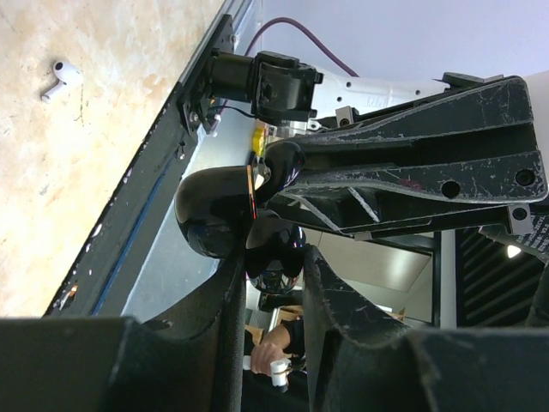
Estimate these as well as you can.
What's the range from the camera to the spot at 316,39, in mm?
778 millimeters
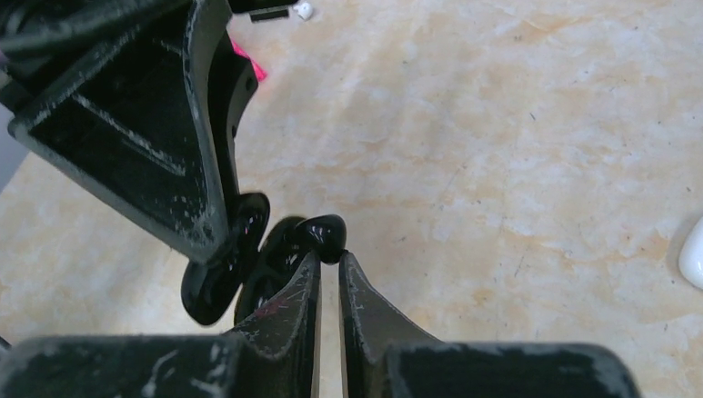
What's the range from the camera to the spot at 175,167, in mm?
141 millimeters
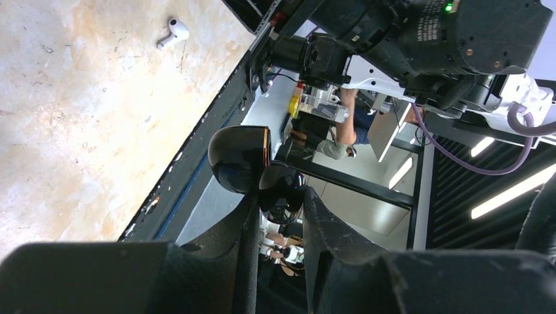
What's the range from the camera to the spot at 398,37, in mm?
205 millimeters
